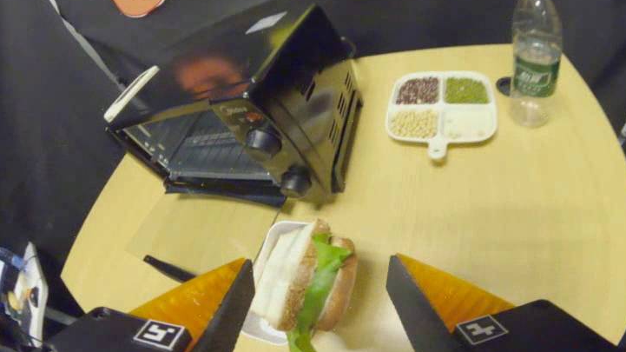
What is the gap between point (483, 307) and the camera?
8.3 cm

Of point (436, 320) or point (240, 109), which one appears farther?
point (240, 109)

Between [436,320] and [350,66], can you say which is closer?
[436,320]

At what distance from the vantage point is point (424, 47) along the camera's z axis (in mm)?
572

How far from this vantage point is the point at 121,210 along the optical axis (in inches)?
22.73

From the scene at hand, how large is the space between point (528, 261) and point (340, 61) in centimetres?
37.5

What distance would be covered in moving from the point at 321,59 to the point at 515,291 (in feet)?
1.210

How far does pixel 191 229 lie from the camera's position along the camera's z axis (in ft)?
1.392

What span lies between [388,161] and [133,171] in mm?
691

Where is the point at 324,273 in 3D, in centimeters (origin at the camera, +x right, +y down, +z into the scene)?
(0.8, 7.7, 18.4)

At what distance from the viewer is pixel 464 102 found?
351mm

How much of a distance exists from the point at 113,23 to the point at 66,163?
712mm

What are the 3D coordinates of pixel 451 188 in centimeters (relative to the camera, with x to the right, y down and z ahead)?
(16.4, 1.9, 30.3)

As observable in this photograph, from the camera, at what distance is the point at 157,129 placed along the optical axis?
460 millimetres

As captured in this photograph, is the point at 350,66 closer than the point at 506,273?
No

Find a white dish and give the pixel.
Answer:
(270, 251)

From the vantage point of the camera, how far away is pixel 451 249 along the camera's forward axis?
0.853ft

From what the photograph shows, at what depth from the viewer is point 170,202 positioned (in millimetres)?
495
